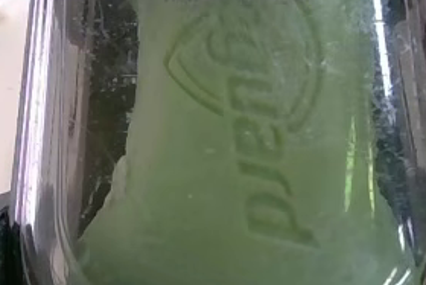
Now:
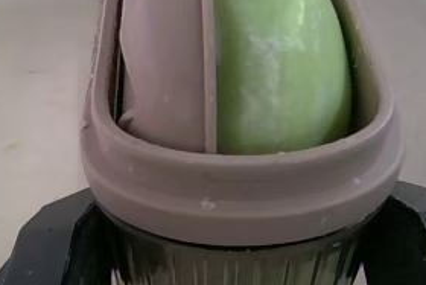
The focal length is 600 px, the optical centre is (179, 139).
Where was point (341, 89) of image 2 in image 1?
moved
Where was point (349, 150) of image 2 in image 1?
moved
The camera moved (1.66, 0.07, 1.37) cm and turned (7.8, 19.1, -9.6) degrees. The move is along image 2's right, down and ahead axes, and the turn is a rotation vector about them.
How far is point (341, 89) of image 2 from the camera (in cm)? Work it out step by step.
Same point in image 1: it moved, so can't triangulate
Estimated depth ~ 7.8 cm
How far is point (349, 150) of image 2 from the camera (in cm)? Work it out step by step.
Same point in image 1: it moved, so can't triangulate
Estimated depth ~ 6.9 cm
